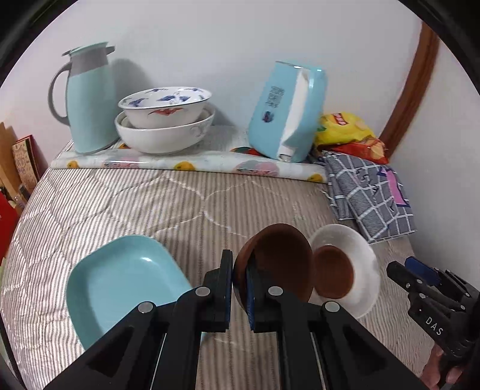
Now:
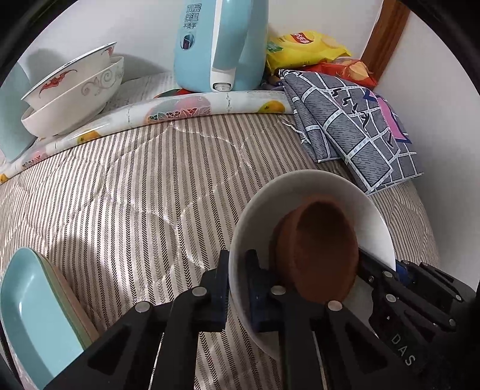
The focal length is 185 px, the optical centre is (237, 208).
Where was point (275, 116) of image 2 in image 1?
[315, 184]
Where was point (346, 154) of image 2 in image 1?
[358, 216]
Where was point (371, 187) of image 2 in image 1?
[371, 238]
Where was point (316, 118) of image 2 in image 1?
[342, 191]
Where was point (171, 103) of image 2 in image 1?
[254, 163]
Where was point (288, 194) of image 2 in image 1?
[327, 235]
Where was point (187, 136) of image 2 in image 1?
[262, 190]
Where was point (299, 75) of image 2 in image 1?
[336, 158]
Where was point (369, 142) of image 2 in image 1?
[373, 209]
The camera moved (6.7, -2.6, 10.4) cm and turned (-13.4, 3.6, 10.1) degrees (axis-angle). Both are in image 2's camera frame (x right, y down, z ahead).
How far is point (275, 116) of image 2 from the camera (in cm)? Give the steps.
Match in image 1: (315, 184)
Lens distortion: too large to triangulate
Depth ≈ 23.3 cm
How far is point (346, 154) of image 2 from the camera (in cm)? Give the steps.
Match in image 1: (358, 216)
Lens distortion: too large to triangulate
Depth ≈ 16.6 cm
